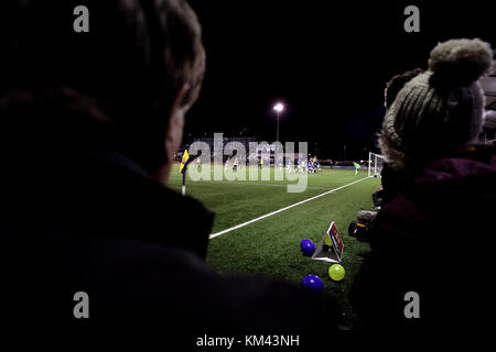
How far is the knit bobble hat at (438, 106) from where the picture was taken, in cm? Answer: approx. 73.4 cm
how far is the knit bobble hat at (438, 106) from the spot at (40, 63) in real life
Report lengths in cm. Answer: approx. 80.5 cm
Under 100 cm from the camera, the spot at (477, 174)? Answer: yes
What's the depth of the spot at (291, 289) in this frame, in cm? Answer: approx. 53.6 cm
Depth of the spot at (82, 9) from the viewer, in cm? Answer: approx. 56.2 cm
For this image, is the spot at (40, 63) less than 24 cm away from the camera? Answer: no
